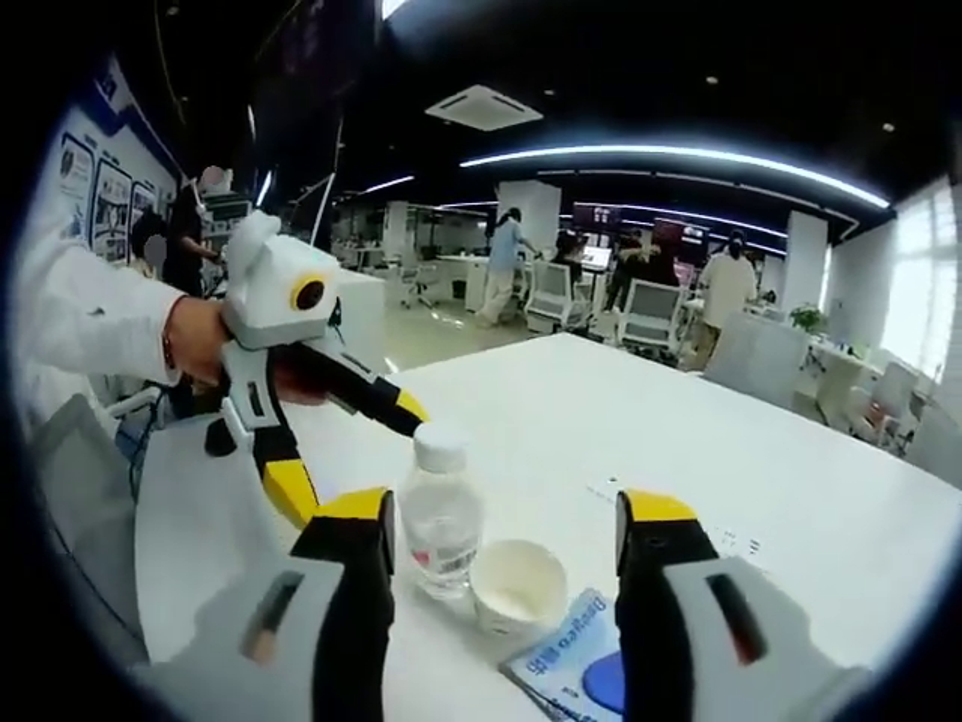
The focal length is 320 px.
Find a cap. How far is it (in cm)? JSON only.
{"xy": [439, 442], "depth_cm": 16.7}
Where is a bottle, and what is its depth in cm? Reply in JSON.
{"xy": [442, 512], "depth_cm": 17.2}
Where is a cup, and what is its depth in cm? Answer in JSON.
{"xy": [519, 582], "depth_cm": 19.0}
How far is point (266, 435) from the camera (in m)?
0.129
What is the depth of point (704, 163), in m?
3.238
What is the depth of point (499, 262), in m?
3.559
